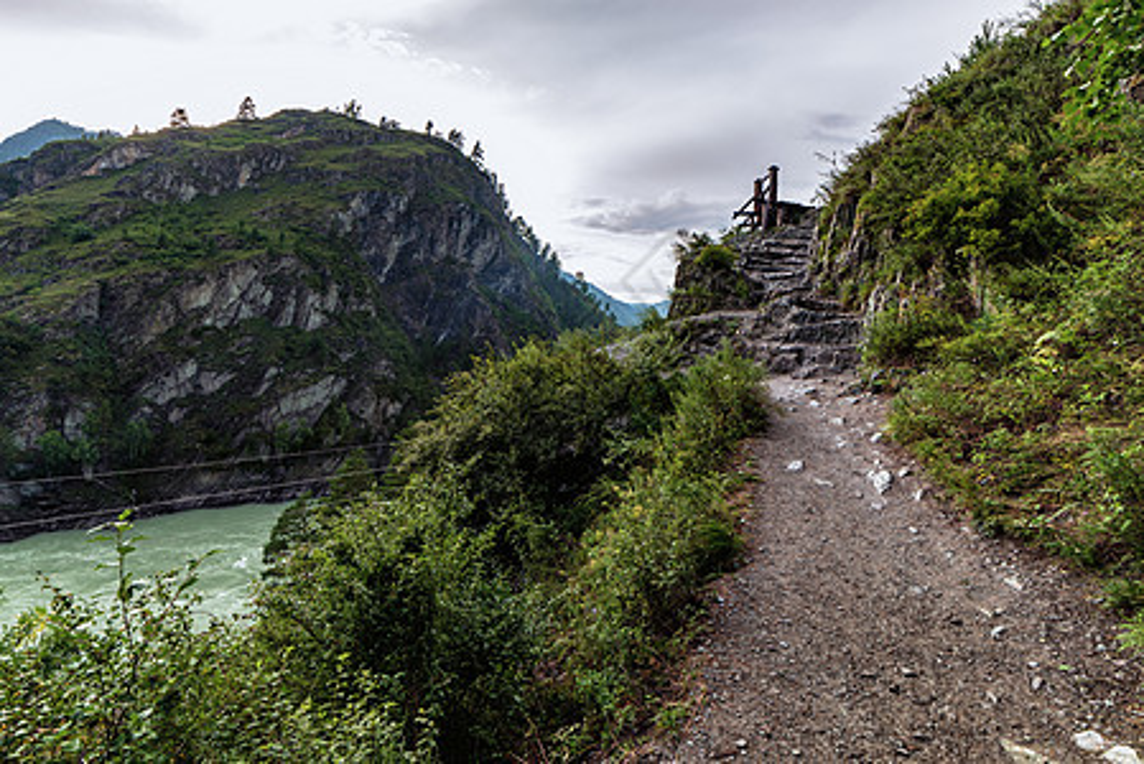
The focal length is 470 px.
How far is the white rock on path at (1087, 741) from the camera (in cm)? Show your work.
Endpoints: (1073, 741), (1106, 741)
Physical span ≈ 19.2 cm
Span in the image = 1106 − 1073 = 33 px
Distance from the camera = focal length × physical span ÷ span in the image = 470 × 19.2 ÷ 33 = 273.5 cm
